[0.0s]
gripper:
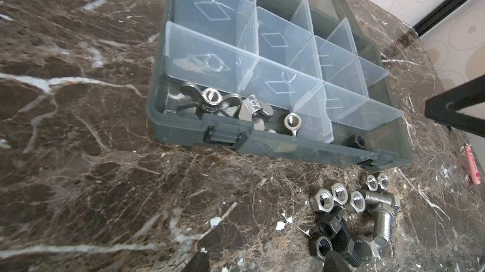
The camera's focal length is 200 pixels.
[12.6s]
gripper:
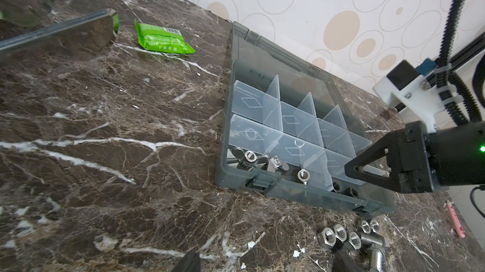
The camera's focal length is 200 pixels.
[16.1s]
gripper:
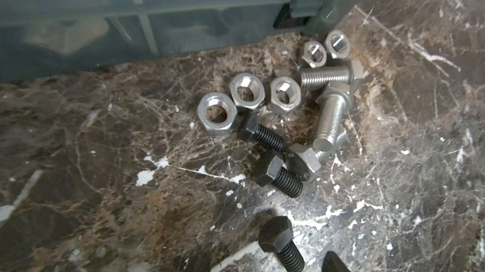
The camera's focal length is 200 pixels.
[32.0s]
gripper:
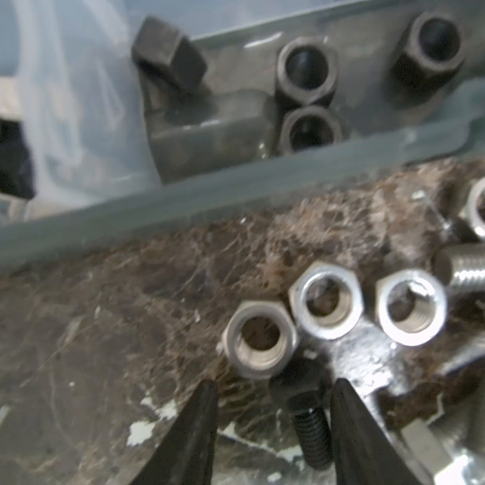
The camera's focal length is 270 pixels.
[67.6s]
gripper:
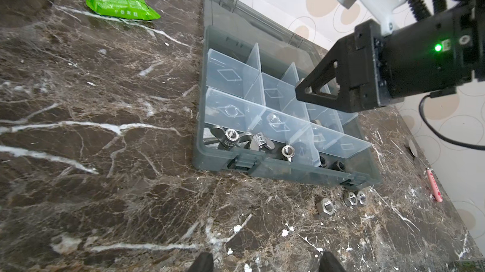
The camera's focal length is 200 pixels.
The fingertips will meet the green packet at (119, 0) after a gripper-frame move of 18.8 centimeters left, 13.6 centimeters up and 25.6 centimeters forward.
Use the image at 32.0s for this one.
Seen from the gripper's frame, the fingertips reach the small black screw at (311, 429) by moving 1.3 centimeters right, 0.5 centimeters down and 0.7 centimeters back.
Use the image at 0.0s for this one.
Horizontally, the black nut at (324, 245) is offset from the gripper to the right.
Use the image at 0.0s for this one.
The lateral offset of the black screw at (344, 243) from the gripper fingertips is 8.0 centimeters right.
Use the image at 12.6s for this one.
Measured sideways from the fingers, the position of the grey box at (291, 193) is 3.7 centimeters right.
